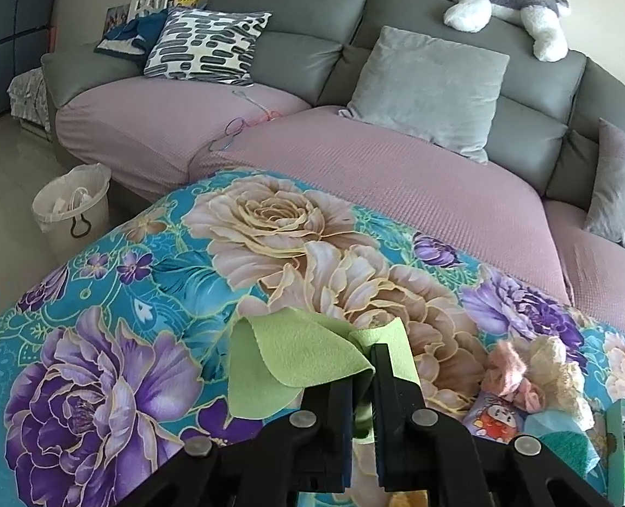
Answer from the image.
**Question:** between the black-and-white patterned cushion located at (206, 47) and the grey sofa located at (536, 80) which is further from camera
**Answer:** The black-and-white patterned cushion

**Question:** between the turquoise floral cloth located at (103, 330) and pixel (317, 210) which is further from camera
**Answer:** Pixel (317, 210)

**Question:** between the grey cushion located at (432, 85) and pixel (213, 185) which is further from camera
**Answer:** The grey cushion located at (432, 85)

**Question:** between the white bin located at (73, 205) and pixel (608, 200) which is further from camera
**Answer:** The white bin located at (73, 205)

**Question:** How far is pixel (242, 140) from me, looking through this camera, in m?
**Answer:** Roughly 0.665 meters

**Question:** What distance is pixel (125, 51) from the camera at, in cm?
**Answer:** Roughly 96.8 centimeters

